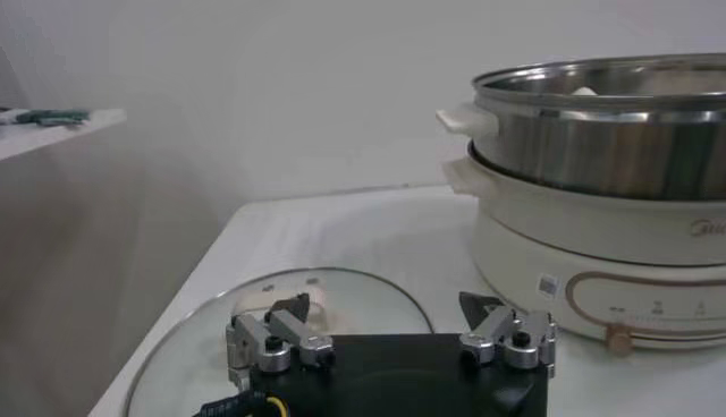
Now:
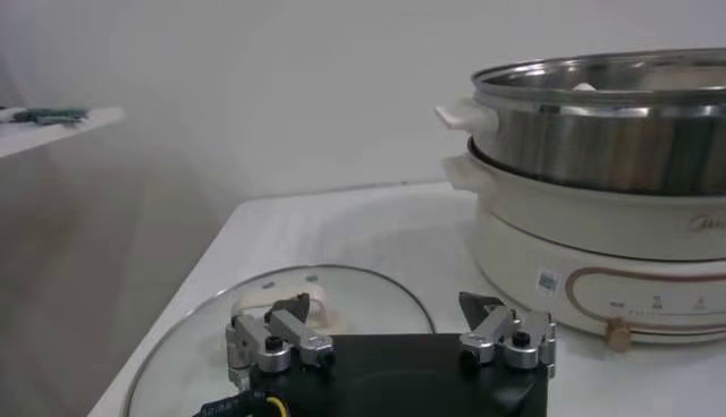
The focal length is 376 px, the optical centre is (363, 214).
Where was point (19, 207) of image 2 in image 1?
[21, 208]
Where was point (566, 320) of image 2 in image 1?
[566, 324]
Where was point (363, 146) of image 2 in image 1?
[364, 149]
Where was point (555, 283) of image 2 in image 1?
[555, 288]
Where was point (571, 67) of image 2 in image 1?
[571, 71]
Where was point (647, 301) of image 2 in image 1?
[647, 307]
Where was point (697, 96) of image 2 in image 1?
[696, 102]
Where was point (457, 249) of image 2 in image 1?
[458, 253]
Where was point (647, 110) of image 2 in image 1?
[647, 115]
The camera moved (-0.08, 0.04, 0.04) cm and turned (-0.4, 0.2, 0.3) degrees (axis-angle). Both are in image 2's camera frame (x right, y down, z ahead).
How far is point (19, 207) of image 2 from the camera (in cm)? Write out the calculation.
Match in image 1: (21, 208)
Lens distortion: small
Corrected for the turn = (21, 208) rotated by (0.4, -0.2, -0.3) degrees = (19, 207)
Parallax in x = 19 − 19 = 0 px, too small to triangulate
Depth ≈ 73.0 cm
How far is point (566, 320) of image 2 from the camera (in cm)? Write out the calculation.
Match in image 1: (566, 324)
Lens distortion: small
Corrected for the turn = (566, 324) rotated by (0.4, -0.2, -0.3) degrees = (564, 320)
Parallax in x = 564 − 566 = -2 px, too small to triangulate
Depth ≈ 33.3 cm
